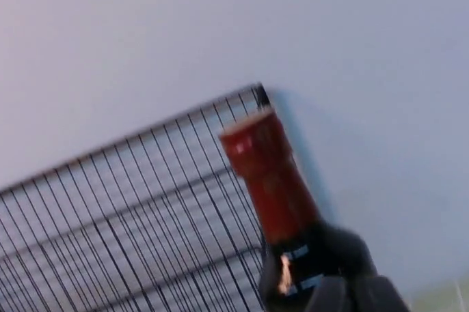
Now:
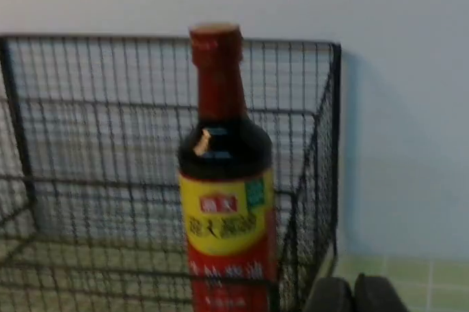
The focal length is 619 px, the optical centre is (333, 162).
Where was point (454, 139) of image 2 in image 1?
[420, 139]
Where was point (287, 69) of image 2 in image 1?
hidden
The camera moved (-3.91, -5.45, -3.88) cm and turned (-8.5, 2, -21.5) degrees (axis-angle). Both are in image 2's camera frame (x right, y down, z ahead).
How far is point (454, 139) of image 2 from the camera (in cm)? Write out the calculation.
In image 1: (420, 139)
Lens distortion: small
With the camera's turn undone = (420, 139) rotated by (8.5, -2, 21.5) degrees = (419, 78)
Parallax in y = 78 − 139 = -61 px
Pixels from centre = 78 − 162 = -84 px
Depth = (focal length × move down − pixels from centre × move ahead) / parallax = (619 × (-5.45) − (-84) × (-3.88)) / (-61) = (-3373.55 − 325.92) / (-61) = -3699.47 / (-61) = 60.6 cm
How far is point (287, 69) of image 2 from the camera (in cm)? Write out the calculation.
In image 1: hidden, so can't triangulate
Estimated depth ≈ 60.5 cm
